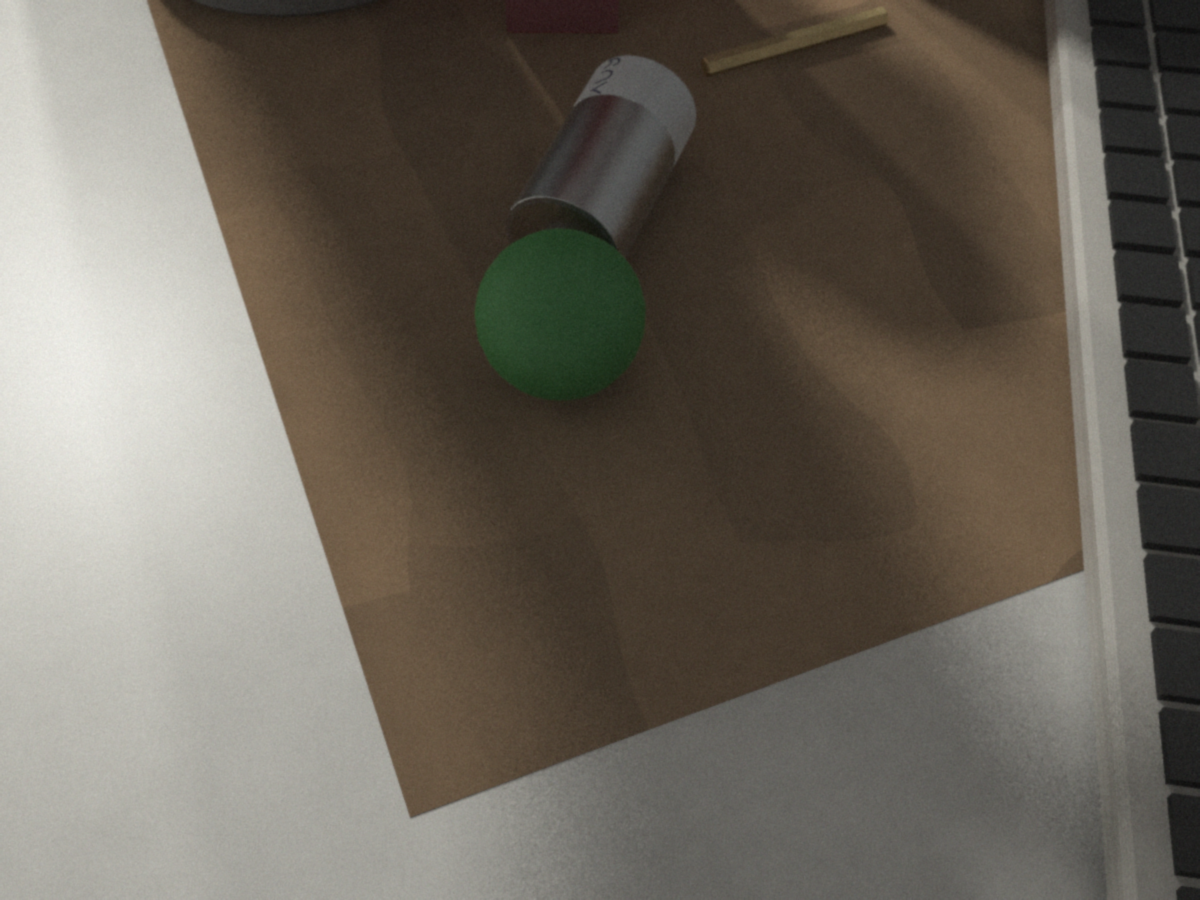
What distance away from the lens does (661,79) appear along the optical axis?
0.378 metres

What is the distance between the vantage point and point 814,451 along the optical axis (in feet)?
1.130

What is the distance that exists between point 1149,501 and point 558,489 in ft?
0.458

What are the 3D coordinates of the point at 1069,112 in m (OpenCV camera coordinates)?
(0.138, -0.099, 0.399)

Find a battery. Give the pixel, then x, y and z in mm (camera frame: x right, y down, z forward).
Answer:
[609,155], at (3, -78, 360)

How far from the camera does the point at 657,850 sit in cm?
28.5

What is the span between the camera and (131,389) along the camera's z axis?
1.162ft

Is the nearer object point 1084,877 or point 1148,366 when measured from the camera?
point 1084,877

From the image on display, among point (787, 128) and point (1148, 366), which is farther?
point (787, 128)

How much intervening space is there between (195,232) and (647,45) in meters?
0.154

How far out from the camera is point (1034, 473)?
34.1cm

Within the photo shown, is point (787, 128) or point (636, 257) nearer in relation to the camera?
point (636, 257)

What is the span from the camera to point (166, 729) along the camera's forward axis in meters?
0.300

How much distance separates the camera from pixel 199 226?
0.388m

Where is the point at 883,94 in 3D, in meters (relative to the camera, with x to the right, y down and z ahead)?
(0.088, -0.110, 0.423)

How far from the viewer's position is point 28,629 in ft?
1.030

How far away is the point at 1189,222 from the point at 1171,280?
0.023m

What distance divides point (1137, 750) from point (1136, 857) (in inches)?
0.91
